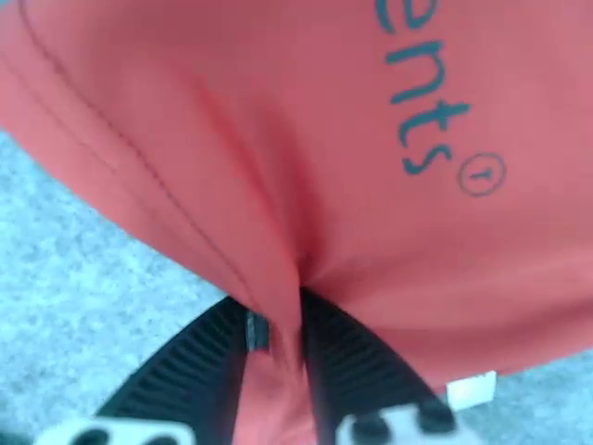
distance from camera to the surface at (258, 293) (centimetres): 10.9
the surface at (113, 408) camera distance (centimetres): 8.2
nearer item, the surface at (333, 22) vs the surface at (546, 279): surface at (333, 22)
